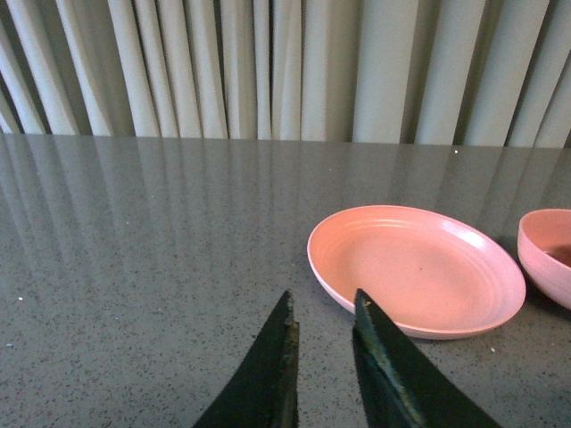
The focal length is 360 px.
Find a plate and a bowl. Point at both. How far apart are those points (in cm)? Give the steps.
Plate: at (439, 276), depth ~ 34.7 cm
Bowl: at (544, 234), depth ~ 36.7 cm
Difference in the image plane ~ 12.6 cm
Depth difference = 36.7 - 34.7 = 2.0 cm
Distance = sqrt(difference in the image plane**2 + depth difference**2) = sqrt(12.6**2 + 2.0**2) = 12.8 cm
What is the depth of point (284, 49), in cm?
63.1
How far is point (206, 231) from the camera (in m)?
0.421
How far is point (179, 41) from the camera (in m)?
0.633
